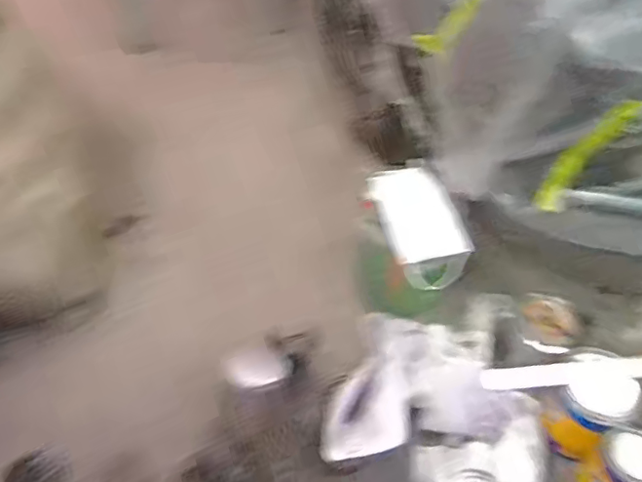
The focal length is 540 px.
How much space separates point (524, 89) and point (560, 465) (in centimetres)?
50.5

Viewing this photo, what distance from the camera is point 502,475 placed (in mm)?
718

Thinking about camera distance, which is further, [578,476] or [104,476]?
[104,476]

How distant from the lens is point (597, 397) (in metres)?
0.659

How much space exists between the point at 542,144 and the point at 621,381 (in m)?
0.323

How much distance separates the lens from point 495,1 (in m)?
0.604

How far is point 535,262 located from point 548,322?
0.242m

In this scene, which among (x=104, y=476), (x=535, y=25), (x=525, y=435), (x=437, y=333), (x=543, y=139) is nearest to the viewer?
(x=535, y=25)

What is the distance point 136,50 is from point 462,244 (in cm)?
164.7

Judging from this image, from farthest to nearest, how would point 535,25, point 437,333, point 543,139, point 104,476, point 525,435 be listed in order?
point 104,476, point 437,333, point 525,435, point 543,139, point 535,25

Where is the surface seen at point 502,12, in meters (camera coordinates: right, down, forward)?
(0.217, -0.272, 0.605)

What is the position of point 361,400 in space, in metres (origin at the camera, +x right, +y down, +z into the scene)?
(0.055, 0.189, 0.665)

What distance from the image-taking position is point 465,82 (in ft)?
2.207

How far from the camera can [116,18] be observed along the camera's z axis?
1946mm

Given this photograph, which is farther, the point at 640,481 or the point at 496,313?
the point at 496,313

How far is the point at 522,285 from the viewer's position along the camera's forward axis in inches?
39.65

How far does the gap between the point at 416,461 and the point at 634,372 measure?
0.315 m

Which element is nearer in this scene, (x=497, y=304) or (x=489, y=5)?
(x=489, y=5)

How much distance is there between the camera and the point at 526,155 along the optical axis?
67.1 cm

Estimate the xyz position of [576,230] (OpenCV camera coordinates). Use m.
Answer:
(0.465, -0.018, 0.923)

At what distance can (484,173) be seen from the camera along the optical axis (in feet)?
2.319

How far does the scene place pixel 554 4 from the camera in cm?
55.9

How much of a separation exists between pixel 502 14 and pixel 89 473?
91.5 centimetres
